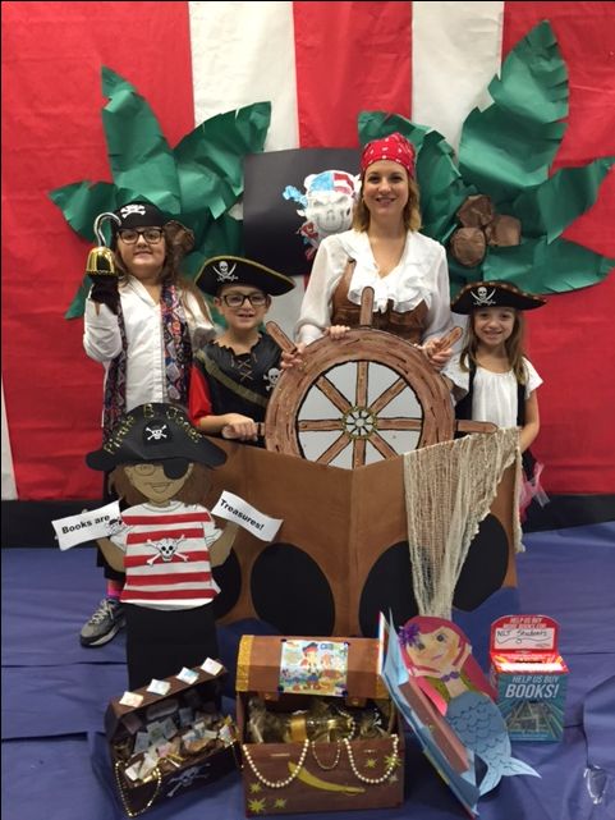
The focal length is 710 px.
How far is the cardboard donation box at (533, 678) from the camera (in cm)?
159.8
